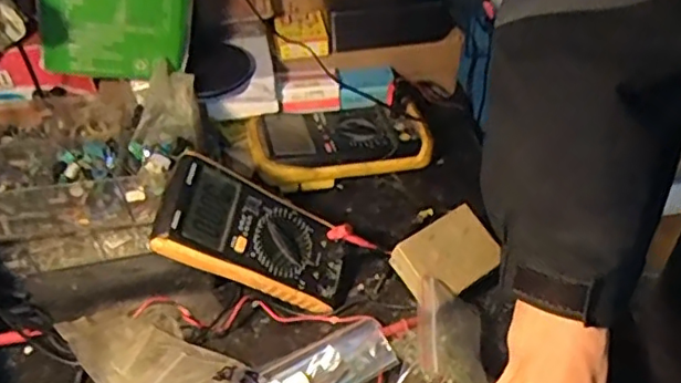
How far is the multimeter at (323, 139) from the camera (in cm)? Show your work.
Edges: (250, 157), (433, 137)
Physical size: about 20.0 cm
Size in pixels = sqrt((433 - 250)^2 + (157 - 137)^2) = 184 px
Focal length: about 660 px
Depth = focal length * physical size / size in pixels = 660 * 20.0 / 184 = 71.7 cm
